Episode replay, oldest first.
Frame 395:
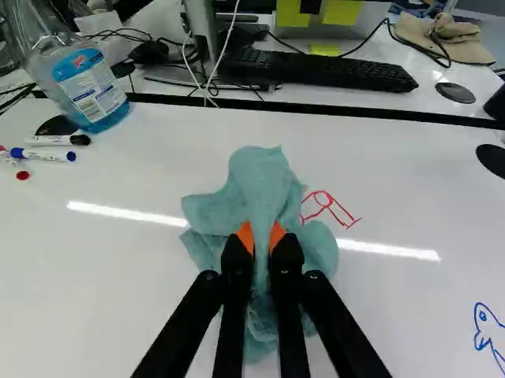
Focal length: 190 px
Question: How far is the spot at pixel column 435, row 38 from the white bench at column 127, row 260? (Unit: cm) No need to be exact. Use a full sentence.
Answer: A string stretched from the spot at pixel column 435, row 38 to the white bench at column 127, row 260 would measure 87 cm.

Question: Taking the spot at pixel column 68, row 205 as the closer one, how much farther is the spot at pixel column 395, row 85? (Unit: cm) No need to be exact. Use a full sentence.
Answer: With the spot at pixel column 68, row 205 set to zero depth, the spot at pixel column 395, row 85 sits at 14 cm.

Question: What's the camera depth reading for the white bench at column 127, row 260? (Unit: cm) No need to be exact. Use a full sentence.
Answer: The white bench at column 127, row 260 lies at roughly 22 cm from the camera.

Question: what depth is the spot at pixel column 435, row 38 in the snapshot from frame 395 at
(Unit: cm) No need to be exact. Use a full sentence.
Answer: Along the camera's viewing axis, the spot at pixel column 435, row 38 in the snapshot from frame 395 is 50 cm out.

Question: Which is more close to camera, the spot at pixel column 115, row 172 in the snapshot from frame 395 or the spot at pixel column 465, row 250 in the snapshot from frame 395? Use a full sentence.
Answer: Between the spot at pixel column 115, row 172 in the snapshot from frame 395 and the spot at pixel column 465, row 250 in the snapshot from frame 395, the lens is nearest to the spot at pixel column 465, row 250 in the snapshot from frame 395.

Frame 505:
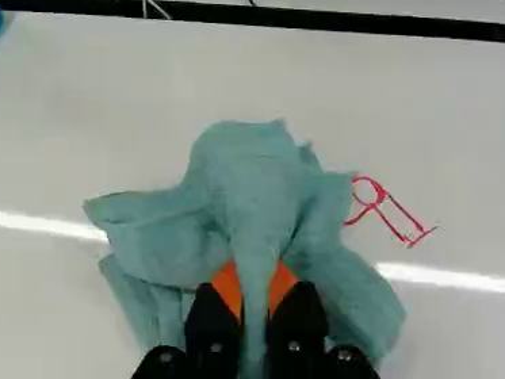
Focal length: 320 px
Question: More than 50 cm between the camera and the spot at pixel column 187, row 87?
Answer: No

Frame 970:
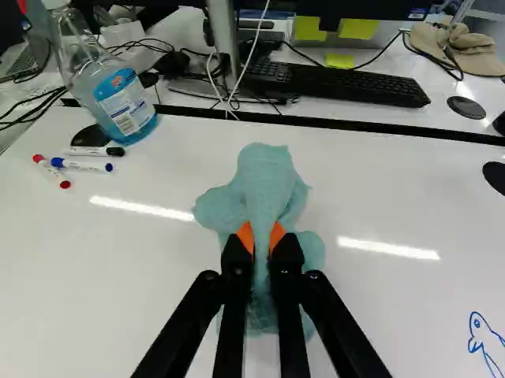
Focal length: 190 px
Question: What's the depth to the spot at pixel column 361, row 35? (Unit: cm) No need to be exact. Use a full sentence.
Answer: Seen from the camera, the spot at pixel column 361, row 35 lies at a depth of 45 cm.

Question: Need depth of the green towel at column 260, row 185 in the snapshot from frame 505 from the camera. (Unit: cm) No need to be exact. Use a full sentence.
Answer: The distance between the lens and the green towel at column 260, row 185 in the snapshot from frame 505 is 20 cm.

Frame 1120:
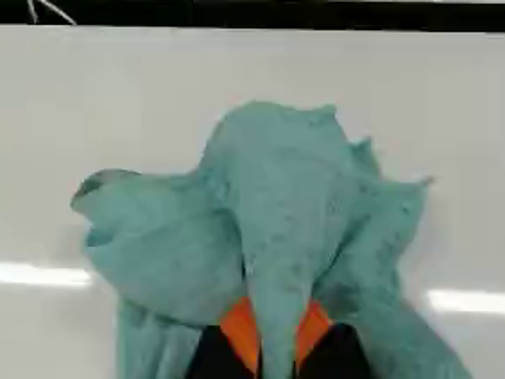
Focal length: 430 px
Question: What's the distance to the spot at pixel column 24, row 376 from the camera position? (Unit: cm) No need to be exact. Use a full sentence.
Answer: Looking through the camera, the spot at pixel column 24, row 376 is about 20 cm away.

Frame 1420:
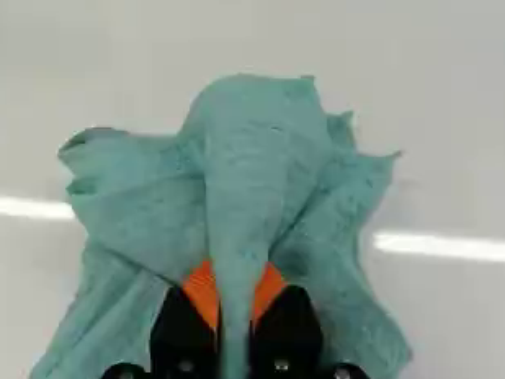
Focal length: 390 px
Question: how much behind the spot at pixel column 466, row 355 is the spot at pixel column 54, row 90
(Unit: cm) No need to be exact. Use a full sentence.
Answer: The depth gap between the spot at pixel column 466, row 355 and the farther spot at pixel column 54, row 90 is 7 cm.

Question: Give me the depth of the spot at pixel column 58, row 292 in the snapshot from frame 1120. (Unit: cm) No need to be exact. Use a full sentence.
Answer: The camera is separated from the spot at pixel column 58, row 292 in the snapshot from frame 1120 by 22 cm.

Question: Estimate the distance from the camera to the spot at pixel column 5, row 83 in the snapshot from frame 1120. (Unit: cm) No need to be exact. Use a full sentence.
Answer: Relative to the camera, the spot at pixel column 5, row 83 in the snapshot from frame 1120 sits at a depth of 31 cm.

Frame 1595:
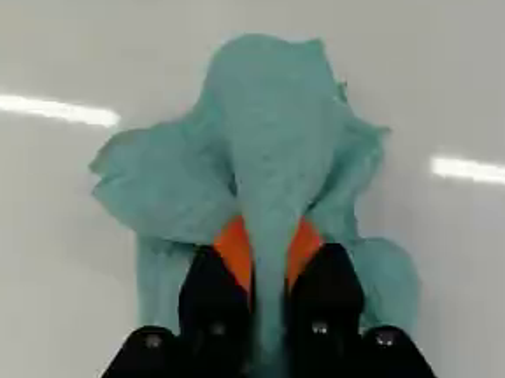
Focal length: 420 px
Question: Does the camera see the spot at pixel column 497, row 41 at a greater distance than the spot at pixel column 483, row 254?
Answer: Yes

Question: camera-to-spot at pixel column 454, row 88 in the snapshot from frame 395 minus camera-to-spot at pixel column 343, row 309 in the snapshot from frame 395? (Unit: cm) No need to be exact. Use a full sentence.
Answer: The distance from the camera to the spot at pixel column 454, row 88 in the snapshot from frame 395 minus the distance to the spot at pixel column 343, row 309 in the snapshot from frame 395 comes out to 33 cm.

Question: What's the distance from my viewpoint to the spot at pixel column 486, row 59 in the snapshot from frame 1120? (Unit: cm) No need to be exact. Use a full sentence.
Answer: The spot at pixel column 486, row 59 in the snapshot from frame 1120 lies at roughly 30 cm from the camera.

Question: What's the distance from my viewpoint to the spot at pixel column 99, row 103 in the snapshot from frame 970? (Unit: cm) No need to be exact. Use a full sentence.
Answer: The spot at pixel column 99, row 103 in the snapshot from frame 970 appears at a camera distance of 31 cm.

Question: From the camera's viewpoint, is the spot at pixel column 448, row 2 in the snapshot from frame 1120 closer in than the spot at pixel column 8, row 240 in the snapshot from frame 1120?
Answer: No

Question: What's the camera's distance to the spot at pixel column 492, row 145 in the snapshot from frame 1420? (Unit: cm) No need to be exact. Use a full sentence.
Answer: The spot at pixel column 492, row 145 in the snapshot from frame 1420 lies at roughly 26 cm from the camera.

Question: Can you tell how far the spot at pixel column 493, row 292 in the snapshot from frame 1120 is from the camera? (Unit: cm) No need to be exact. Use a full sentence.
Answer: The spot at pixel column 493, row 292 in the snapshot from frame 1120 sits 21 cm from the camera.

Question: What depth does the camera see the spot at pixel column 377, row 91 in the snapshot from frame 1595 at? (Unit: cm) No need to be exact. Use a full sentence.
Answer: From where the picture was taken, the spot at pixel column 377, row 91 in the snapshot from frame 1595 is about 28 cm away.

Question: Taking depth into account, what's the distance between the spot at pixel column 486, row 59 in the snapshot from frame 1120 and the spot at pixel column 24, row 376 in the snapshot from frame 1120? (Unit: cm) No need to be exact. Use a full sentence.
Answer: The estimated distance from the spot at pixel column 24, row 376 in the snapshot from frame 1120 to the spot at pixel column 486, row 59 in the snapshot from frame 1120 is 34 cm.

